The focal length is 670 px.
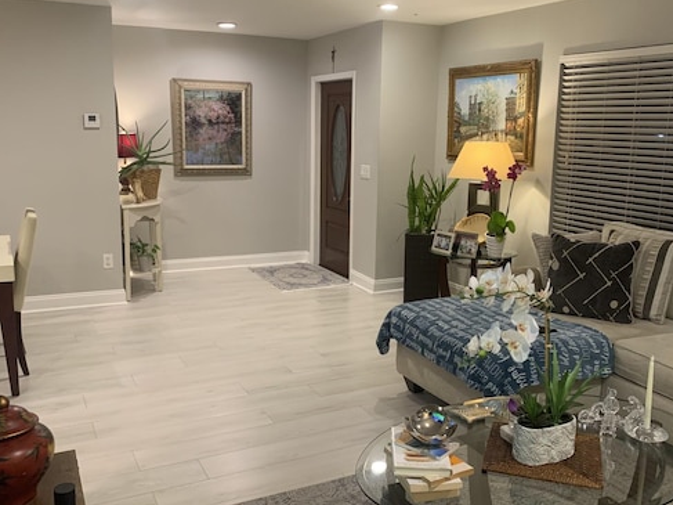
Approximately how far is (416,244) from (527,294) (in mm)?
3288

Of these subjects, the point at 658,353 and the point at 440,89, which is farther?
the point at 440,89

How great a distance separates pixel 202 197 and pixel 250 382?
10.7ft

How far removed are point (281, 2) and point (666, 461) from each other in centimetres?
391

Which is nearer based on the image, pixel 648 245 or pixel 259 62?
pixel 648 245

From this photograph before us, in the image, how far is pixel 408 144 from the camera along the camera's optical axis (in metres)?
5.85

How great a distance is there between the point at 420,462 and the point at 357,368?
2.20 meters

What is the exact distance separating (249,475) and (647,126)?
9.91ft

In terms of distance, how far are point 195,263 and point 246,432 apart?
3.78 meters

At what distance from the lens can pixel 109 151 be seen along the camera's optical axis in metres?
5.33

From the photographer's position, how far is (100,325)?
196 inches

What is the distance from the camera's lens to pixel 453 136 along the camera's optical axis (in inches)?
224

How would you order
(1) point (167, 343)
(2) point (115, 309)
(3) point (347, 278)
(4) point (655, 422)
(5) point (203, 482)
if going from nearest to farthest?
1. (4) point (655, 422)
2. (5) point (203, 482)
3. (1) point (167, 343)
4. (2) point (115, 309)
5. (3) point (347, 278)

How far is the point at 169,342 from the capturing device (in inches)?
182

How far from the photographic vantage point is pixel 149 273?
6.26 m

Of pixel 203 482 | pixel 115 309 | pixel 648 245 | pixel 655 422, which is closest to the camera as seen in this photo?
pixel 655 422

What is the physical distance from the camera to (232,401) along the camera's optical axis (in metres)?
3.67

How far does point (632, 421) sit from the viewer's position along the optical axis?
2291mm

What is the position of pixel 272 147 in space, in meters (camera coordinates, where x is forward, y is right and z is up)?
(7.03, -0.67, 1.10)

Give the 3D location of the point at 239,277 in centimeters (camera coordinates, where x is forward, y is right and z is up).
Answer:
(659, -94, -24)

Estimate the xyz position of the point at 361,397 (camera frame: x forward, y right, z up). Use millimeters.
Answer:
(3721, 139, -802)

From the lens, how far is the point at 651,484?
1.98 metres

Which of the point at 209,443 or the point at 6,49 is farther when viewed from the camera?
the point at 6,49
